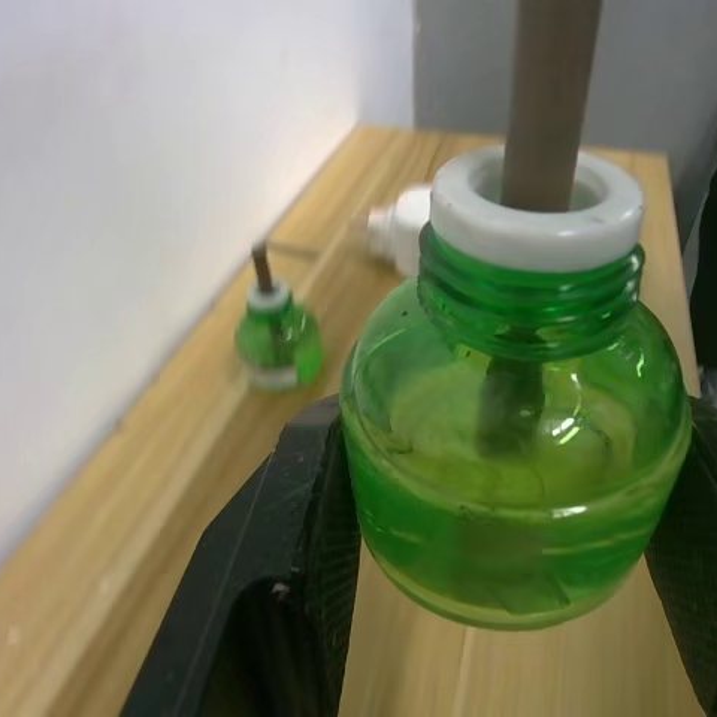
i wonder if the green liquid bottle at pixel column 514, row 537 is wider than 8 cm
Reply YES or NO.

NO

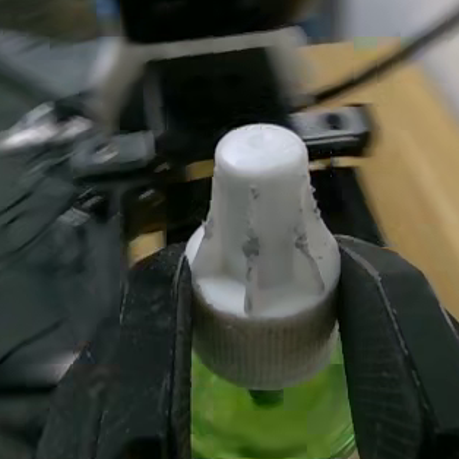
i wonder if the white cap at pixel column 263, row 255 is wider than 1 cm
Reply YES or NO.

YES

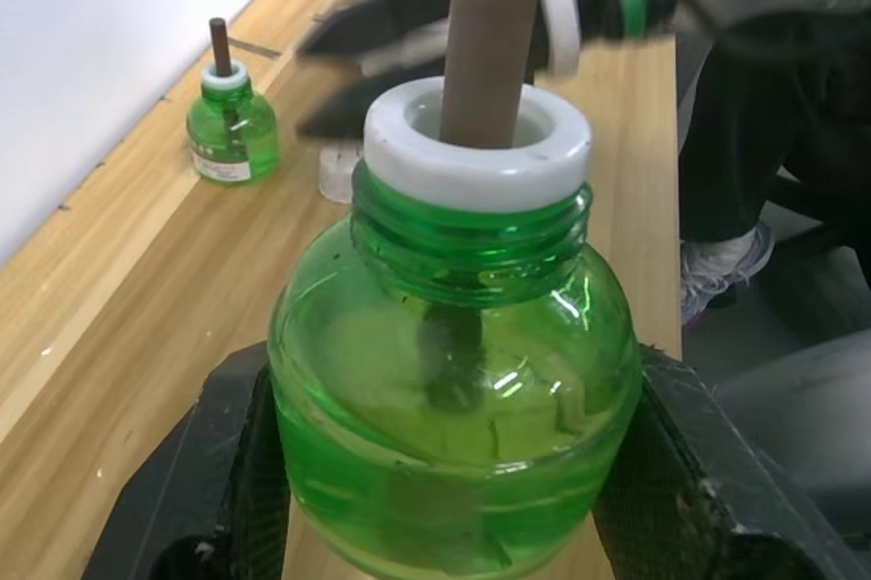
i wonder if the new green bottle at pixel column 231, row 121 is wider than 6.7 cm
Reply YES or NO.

NO

